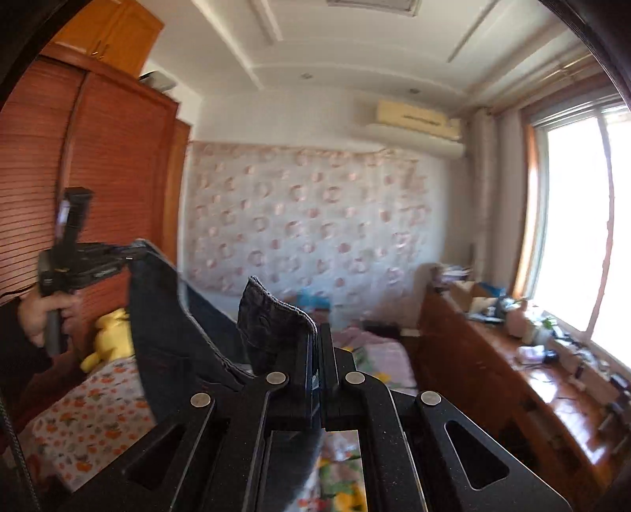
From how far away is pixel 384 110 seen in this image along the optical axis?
158.0cm

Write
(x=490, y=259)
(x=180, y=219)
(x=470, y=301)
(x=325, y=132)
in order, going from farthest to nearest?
(x=180, y=219)
(x=325, y=132)
(x=490, y=259)
(x=470, y=301)

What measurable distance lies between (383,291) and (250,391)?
81.38 inches

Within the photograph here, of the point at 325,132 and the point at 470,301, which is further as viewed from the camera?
the point at 325,132

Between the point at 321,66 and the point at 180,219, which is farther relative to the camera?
the point at 180,219

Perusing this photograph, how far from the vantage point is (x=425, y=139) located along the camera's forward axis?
1598mm

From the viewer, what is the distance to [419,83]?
140.8 cm

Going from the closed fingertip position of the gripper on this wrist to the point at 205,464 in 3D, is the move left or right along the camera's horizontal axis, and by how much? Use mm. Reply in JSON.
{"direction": "left", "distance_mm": 31}

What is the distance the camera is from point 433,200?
183.8 centimetres

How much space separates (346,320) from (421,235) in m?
0.971

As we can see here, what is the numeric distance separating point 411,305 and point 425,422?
216.1 cm

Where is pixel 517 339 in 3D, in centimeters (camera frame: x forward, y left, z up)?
(104.3, -120.4, -41.7)

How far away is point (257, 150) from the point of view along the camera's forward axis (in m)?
1.936

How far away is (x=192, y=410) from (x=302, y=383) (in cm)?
3.8

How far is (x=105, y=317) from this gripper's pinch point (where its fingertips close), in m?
1.215

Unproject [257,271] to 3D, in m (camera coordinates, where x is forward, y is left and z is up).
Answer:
(2.167, 0.501, -0.019)

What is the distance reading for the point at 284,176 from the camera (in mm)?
1956

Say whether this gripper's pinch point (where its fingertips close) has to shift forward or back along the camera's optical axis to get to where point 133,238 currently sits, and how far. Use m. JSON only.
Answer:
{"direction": "forward", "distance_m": 0.929}

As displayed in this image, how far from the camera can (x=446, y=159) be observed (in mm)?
1744

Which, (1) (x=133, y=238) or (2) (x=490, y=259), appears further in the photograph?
(2) (x=490, y=259)

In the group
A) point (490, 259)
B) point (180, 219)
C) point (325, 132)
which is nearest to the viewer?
point (490, 259)

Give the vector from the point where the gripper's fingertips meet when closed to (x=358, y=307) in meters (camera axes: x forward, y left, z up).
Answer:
(1.970, -0.382, -0.296)

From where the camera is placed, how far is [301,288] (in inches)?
84.69

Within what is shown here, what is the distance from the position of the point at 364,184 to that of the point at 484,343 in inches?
57.55

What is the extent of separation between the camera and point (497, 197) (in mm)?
1453

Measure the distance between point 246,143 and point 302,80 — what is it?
770 mm

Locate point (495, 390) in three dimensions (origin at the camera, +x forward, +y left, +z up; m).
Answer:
(0.839, -0.874, -0.587)
